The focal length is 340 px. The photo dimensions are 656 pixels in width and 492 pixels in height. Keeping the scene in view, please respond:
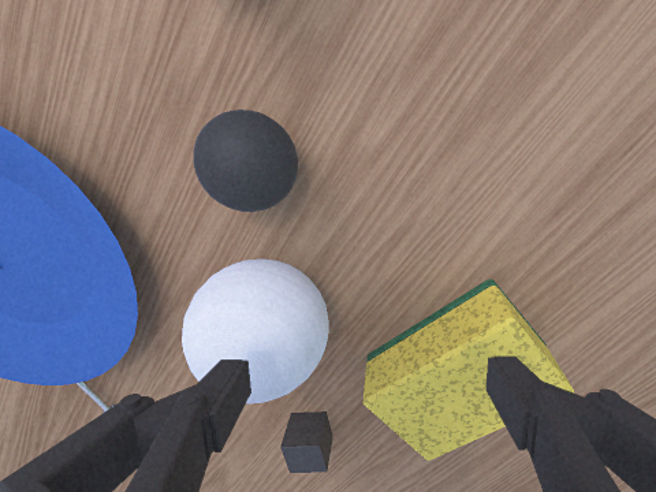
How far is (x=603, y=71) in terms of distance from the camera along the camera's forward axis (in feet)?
0.423

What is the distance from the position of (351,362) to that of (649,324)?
173 mm

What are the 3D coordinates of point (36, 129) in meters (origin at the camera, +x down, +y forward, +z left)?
(-0.059, 0.186, 0.145)

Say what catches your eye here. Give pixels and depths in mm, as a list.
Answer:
- plate [40, 250]: 213 mm
- ball [245, 160]: 130 mm
- sponge [450, 371]: 159 mm
- cube [308, 442]: 220 mm

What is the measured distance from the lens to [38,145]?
0.189 meters

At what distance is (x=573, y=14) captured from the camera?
4.87 inches

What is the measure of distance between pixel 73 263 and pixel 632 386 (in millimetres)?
344

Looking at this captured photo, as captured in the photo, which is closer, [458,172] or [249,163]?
[249,163]

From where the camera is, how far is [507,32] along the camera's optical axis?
0.130 m

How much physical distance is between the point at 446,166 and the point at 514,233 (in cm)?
5.1

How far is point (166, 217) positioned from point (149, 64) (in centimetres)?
7.5

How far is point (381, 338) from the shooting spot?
0.204m

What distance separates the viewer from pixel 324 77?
0.150 metres

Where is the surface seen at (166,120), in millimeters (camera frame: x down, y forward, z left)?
(-60, 172, 77)

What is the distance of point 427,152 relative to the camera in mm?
155

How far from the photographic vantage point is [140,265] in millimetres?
211
